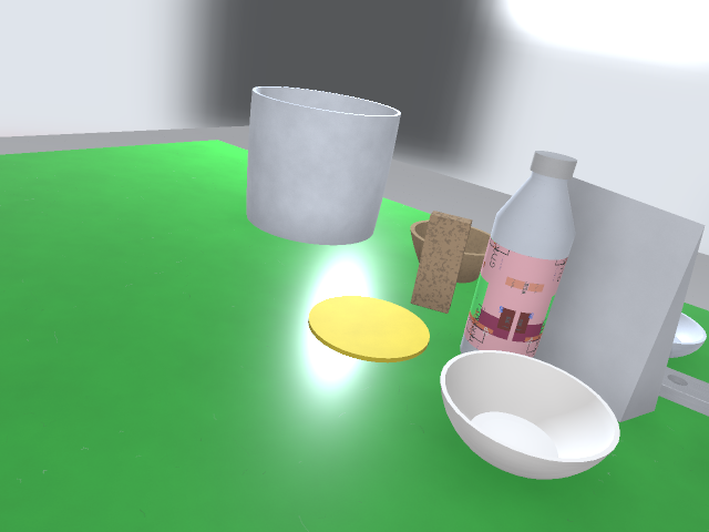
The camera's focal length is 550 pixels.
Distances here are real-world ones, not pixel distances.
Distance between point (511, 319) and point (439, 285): 107 millimeters
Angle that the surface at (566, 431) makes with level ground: 45 degrees
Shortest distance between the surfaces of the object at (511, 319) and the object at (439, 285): 42 millimeters
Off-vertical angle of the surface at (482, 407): 54 degrees
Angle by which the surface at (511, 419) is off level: 2 degrees
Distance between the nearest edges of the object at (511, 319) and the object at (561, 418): 28 millimeters
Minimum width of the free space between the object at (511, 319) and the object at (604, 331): 3 millimeters
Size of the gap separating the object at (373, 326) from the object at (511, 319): 27 millimeters
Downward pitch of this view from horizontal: 23 degrees
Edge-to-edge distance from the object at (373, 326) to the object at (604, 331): 69 millimeters
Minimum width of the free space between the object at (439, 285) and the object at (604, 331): 44 millimeters
